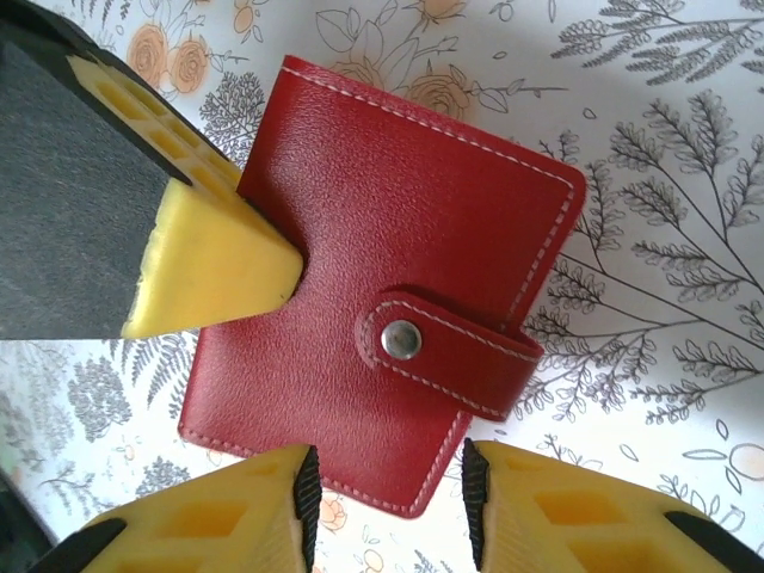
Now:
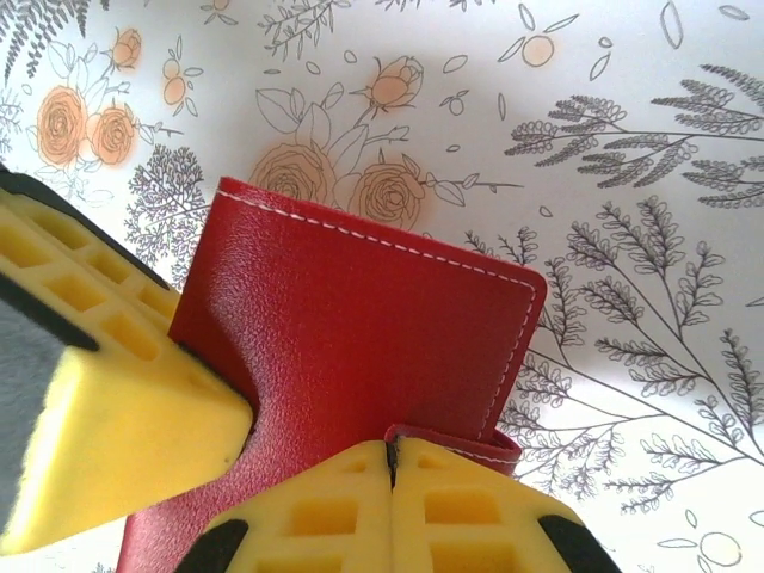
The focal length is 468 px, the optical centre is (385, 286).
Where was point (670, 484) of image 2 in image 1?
[702, 393]
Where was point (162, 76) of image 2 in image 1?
[233, 7]
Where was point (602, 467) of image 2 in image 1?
[630, 374]
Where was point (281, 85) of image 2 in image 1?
[338, 6]
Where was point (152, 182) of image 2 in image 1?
[219, 107]
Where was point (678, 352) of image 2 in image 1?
[721, 255]
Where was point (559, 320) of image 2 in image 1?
[596, 224]
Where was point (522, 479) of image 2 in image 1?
[548, 386]
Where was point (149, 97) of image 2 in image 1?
[221, 27]
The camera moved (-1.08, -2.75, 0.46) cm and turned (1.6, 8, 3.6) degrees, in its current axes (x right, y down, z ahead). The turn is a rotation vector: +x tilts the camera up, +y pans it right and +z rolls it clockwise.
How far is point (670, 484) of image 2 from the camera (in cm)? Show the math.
Same point in image 1: (702, 393)
Lens distortion: small
Without the rotation = (702, 393) rotated by (-1.6, -8, -3.6) degrees = (622, 381)
Parallax in y = 381 - 484 = -103 px
Pixels from centre = 381 - 286 = 95 px
Depth = (focal length × move down - pixels from centre × move ahead) / parallax = (468 × (-2.75) - 95 × 0.46) / (-103) = (-1287 - 43.7) / (-103) = -1330.7 / (-103) = 12.9 cm
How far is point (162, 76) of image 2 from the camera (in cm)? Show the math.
Same point in image 1: (233, 7)
Lens distortion: small
Without the rotation = (233, 7) rotated by (-1.6, -8, -3.6) degrees = (142, 21)
Parallax in y = 21 - 76 = -55 px
Pixels from centre = 21 - 286 = -265 px
Depth = (focal length × move down - pixels from centre × move ahead) / parallax = (468 × (-2.75) - (-265) × 0.46) / (-55) = (-1287 - (-121.9)) / (-55) = -1165.1 / (-55) = 21.2 cm
